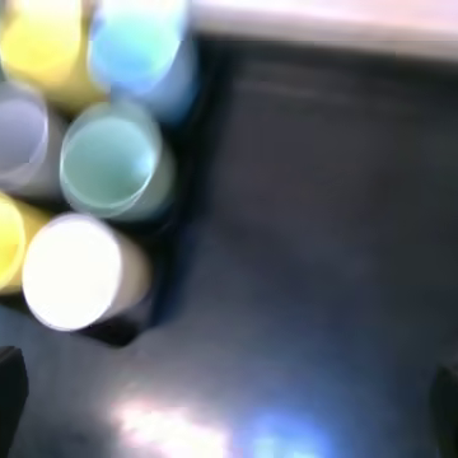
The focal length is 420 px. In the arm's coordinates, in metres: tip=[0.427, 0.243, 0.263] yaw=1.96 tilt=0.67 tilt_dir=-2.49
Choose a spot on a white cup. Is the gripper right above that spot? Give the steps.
White cup: at (82, 272)
Where the gripper would land: (292, 317)
Offset right in the image ≈ -0.138 m
Offset up in the image ≈ 0.028 m
Image right, in the arm's axes = (cos(yaw), sin(yaw)) = (cos(1.96), sin(1.96)) = (-0.379, 0.925)
Image up, in the arm's axes = (-sin(yaw), cos(yaw)) = (-0.925, -0.379)
Move = offset right × image right + offset up × image up = -0.138 × (-0.379, 0.925) + 0.028 × (-0.925, -0.379) = (0.026, -0.138) m
New position = tip + move = (0.427, 0.243) + (0.026, -0.138) = (0.453, 0.105) m
Length of the move = √(0.026² + (-0.138)²) = 0.140 m
Lined up (within 0.02 m)? 0.140 ≥ 0.02, so no
